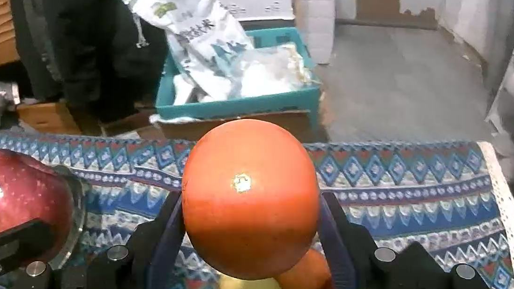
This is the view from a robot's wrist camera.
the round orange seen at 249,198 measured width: 0.050 meters
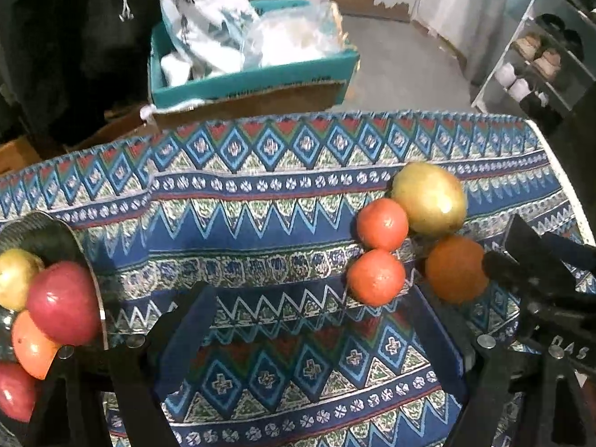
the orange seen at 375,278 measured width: 0.043 meters
